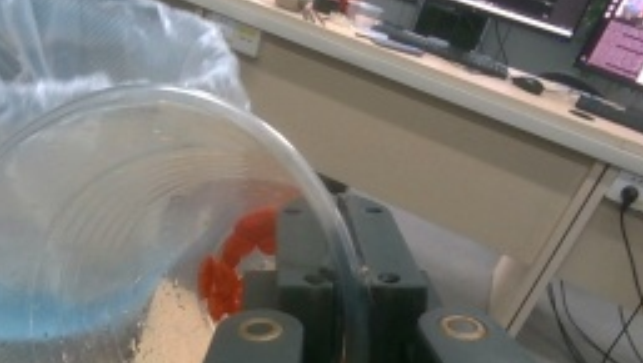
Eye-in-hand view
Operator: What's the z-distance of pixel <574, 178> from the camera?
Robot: 4.6 feet
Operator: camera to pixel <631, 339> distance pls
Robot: 6.2 feet
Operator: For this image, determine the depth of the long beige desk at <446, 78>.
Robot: 4.6 feet
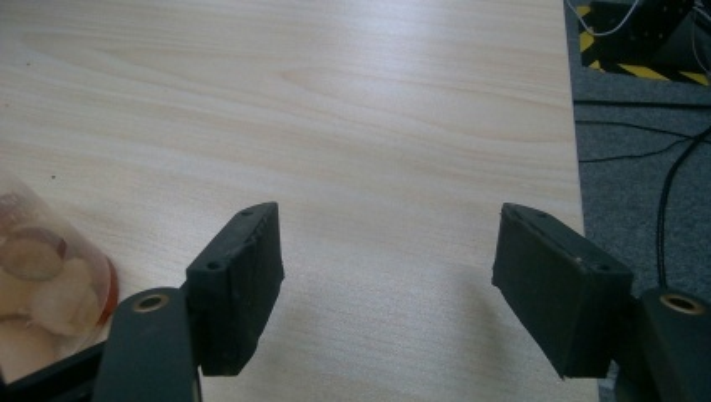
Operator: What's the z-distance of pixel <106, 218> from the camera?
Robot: 0.4 feet
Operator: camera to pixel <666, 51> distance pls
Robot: 3.7 feet
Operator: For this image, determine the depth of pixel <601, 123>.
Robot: 3.4 feet
